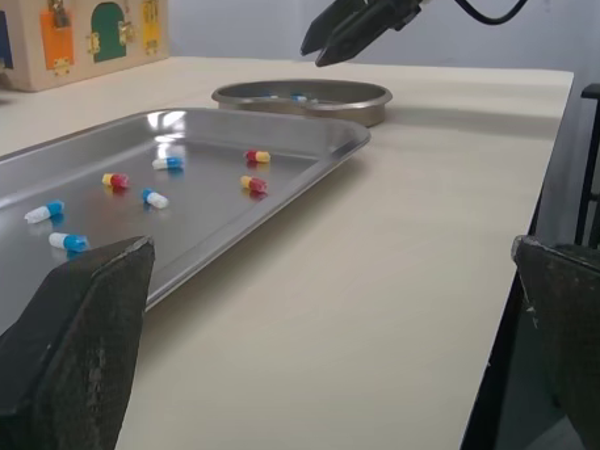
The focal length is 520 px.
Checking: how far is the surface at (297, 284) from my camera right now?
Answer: 22.6 cm
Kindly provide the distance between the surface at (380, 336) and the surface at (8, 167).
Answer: 27.8 cm
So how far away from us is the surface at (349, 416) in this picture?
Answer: 15.8 cm
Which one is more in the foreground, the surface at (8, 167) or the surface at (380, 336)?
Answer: The surface at (380, 336)
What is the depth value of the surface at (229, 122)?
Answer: 42.0 cm
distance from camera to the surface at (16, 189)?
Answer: 34.0 cm
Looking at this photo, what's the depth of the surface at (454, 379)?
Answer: 17.1 cm
